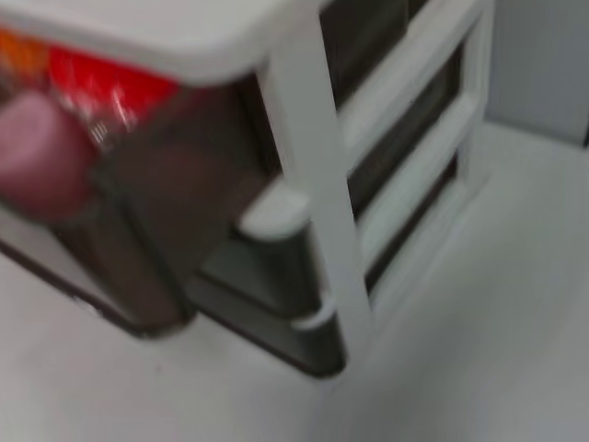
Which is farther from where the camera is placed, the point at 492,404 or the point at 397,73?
the point at 492,404

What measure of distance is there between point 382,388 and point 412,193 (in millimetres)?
137

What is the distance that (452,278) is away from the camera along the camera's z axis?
433mm

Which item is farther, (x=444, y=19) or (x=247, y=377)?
(x=247, y=377)

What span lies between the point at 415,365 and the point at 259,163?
227 millimetres

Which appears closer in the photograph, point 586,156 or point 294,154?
point 294,154

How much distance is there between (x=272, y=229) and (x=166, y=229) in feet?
0.180

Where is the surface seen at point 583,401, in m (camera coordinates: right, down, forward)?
(0.201, 0.123, 0.381)

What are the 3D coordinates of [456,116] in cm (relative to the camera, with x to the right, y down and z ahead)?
(12.2, -6.9, 39.7)

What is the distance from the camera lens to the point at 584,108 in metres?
0.496

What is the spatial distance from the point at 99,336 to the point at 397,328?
0.229m

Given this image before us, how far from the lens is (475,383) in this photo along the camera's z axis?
0.392 metres

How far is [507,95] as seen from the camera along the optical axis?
537 mm

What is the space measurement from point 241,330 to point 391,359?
108 millimetres

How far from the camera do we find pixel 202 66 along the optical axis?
0.179 meters

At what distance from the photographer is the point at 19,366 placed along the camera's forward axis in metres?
0.446

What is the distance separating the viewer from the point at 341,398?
1.297 feet

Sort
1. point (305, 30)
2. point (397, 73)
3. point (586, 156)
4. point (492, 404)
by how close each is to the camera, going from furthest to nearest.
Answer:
point (586, 156) → point (492, 404) → point (397, 73) → point (305, 30)

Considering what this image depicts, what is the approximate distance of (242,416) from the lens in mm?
398

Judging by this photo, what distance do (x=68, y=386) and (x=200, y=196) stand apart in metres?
0.278

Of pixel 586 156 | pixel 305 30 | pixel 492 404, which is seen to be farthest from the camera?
pixel 586 156

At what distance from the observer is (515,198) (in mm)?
464

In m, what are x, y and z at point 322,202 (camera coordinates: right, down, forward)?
(0.020, -0.006, 0.262)
